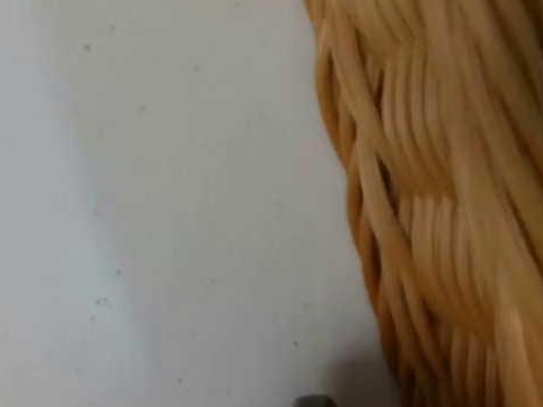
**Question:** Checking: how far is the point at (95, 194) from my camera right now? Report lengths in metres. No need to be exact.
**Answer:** Estimated at 0.12 m.

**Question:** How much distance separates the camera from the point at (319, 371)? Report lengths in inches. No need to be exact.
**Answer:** Roughly 6 in from the viewpoint.

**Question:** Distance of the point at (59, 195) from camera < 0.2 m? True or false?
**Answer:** true

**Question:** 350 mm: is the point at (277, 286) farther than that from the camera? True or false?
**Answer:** false

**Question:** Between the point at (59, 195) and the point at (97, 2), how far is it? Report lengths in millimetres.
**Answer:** Roughly 35 mm.

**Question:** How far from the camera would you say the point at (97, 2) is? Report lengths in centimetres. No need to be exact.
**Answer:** 13 cm from the camera.

